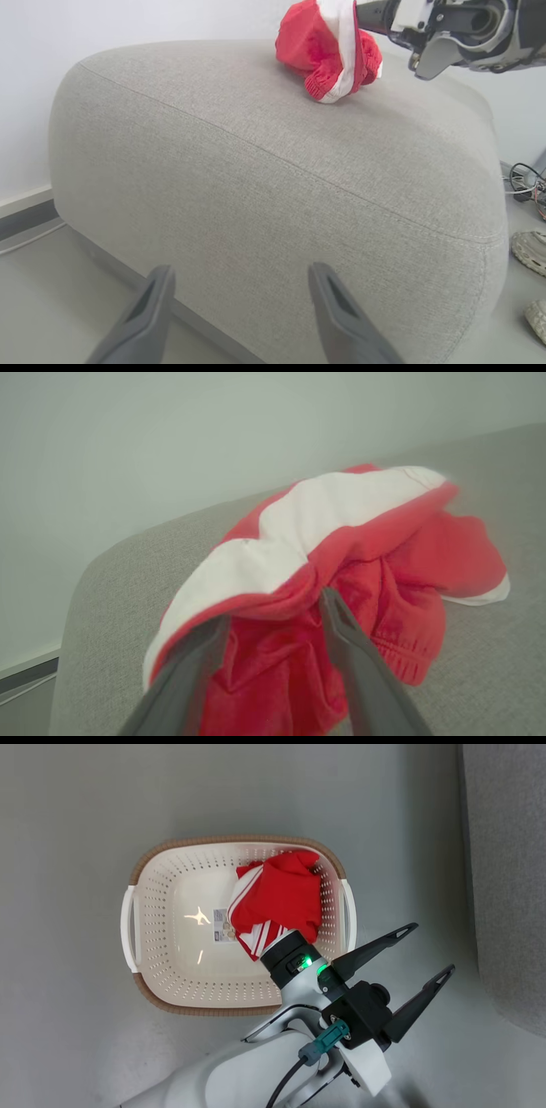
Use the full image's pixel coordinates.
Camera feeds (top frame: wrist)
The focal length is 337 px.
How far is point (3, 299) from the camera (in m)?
0.481
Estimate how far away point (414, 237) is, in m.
0.265
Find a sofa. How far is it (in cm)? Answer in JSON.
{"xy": [289, 192], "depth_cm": 29.3}
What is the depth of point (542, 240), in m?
0.854
